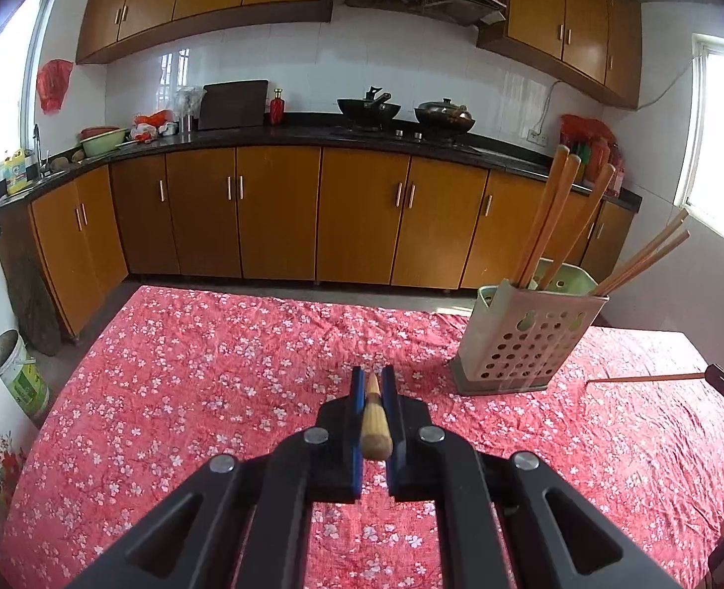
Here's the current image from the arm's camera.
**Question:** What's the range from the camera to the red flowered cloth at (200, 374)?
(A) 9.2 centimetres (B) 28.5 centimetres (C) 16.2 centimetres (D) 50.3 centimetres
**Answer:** B

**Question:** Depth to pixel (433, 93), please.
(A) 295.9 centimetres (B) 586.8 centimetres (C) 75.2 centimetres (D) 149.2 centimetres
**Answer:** D

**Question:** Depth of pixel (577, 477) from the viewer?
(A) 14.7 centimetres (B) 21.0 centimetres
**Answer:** B

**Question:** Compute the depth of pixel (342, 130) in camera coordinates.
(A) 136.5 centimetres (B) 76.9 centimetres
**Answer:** A

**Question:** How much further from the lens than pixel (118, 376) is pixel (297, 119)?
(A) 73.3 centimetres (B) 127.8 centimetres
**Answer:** B

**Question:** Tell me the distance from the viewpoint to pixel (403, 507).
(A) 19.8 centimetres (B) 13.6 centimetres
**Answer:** A

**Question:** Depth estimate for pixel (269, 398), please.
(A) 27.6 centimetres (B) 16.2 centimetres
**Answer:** A

